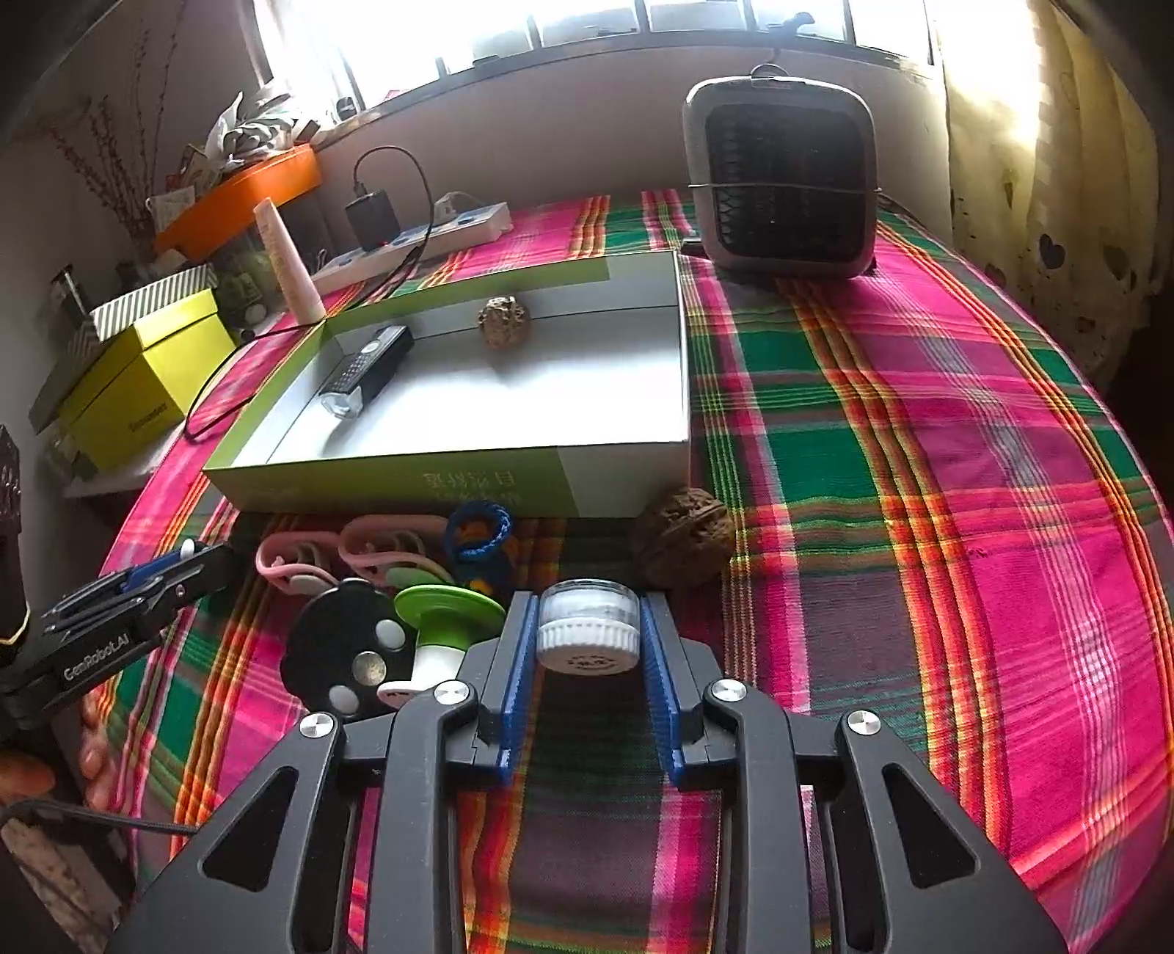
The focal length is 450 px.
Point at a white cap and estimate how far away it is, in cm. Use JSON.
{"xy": [588, 621], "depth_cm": 10.5}
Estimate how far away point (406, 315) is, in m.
0.259
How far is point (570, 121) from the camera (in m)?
0.435
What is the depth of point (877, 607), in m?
0.112
